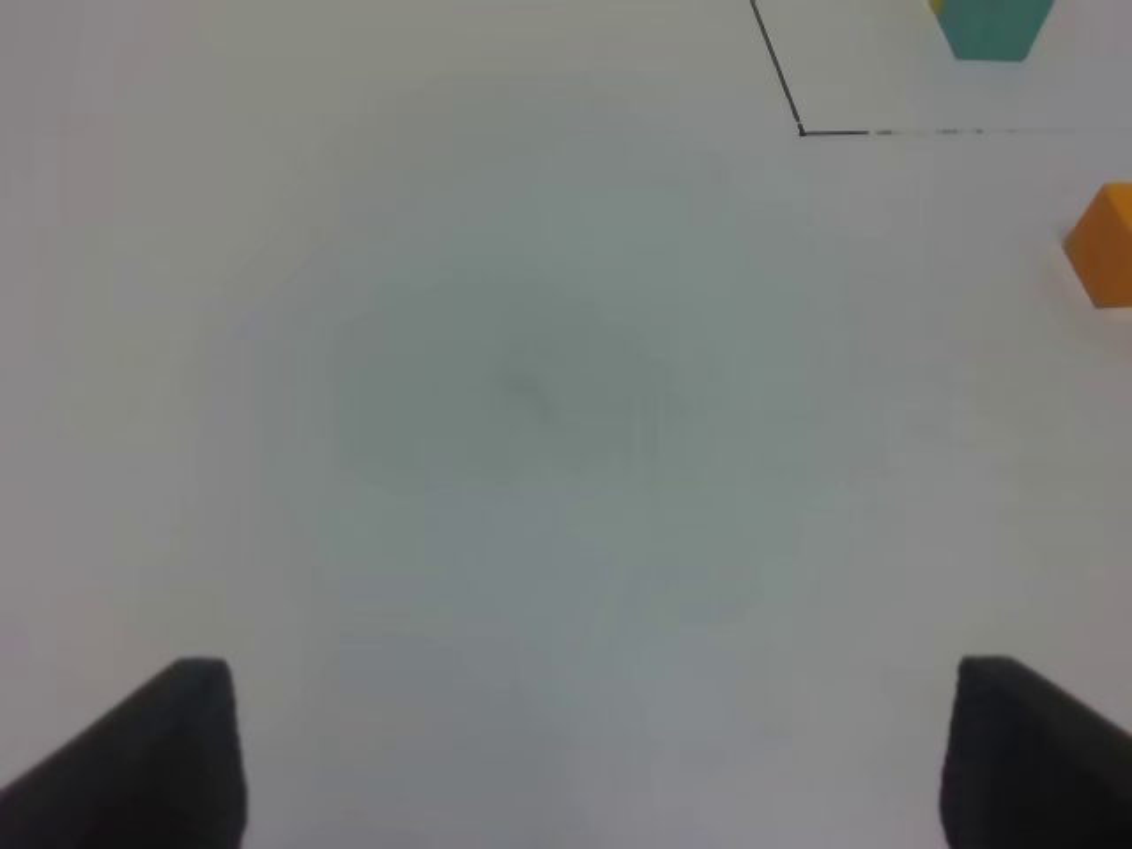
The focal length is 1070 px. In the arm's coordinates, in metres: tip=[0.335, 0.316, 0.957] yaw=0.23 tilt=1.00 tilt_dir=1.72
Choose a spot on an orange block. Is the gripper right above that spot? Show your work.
Orange block: at (1099, 246)
Where the gripper would land: below the image
Offset right in the image: about 0.261 m
Offset up in the image: about 0.290 m
Image right, in the arm's axes = (cos(yaw), sin(yaw)) = (cos(0.23), sin(0.23)) = (0.974, 0.228)
Image up, in the arm's axes = (-sin(yaw), cos(yaw)) = (-0.228, 0.974)
Move = offset right * image right + offset up * image up = 0.261 * (0.974, 0.228) + 0.290 * (-0.228, 0.974) = (0.188, 0.342) m
New position = tip + move = (0.335, 0.316) + (0.188, 0.342) = (0.523, 0.658) m
Distance to move = sqrt(0.188^2 + 0.342^2) = 0.390 m
Lined up (within 0.02 m)? 0.390 >= 0.02, so no
